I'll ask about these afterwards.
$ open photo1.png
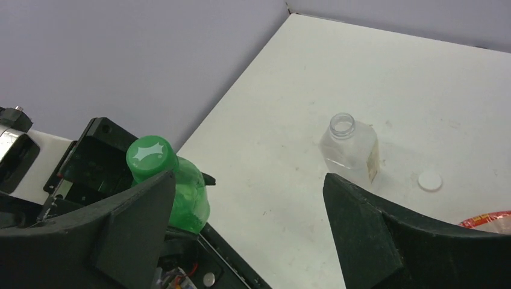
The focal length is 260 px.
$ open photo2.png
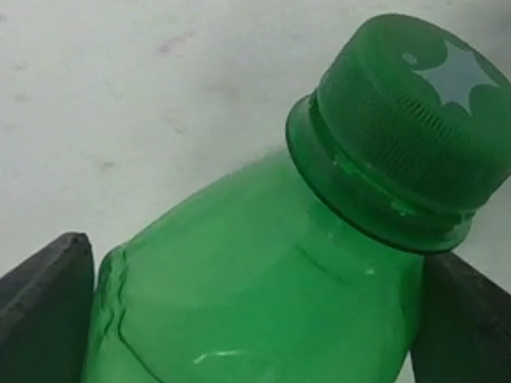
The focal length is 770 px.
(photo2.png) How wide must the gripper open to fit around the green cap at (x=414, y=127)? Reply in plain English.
My estimate is 0.032 metres.
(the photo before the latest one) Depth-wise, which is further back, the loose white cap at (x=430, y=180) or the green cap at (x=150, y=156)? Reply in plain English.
I think the loose white cap.
